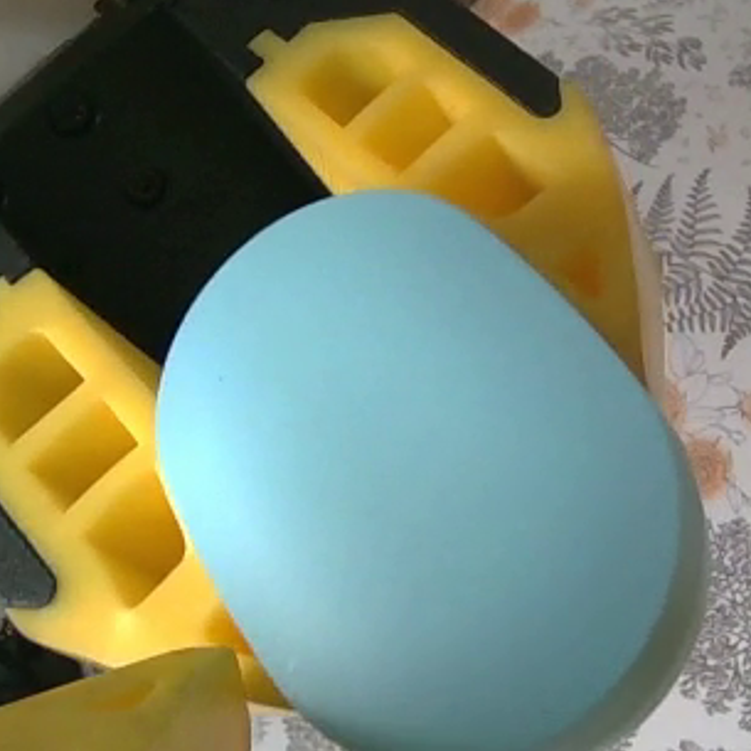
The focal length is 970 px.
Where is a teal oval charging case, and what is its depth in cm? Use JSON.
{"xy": [437, 501], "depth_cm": 7.9}
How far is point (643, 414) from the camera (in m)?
0.079
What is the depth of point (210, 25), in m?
0.124
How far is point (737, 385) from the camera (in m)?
0.432
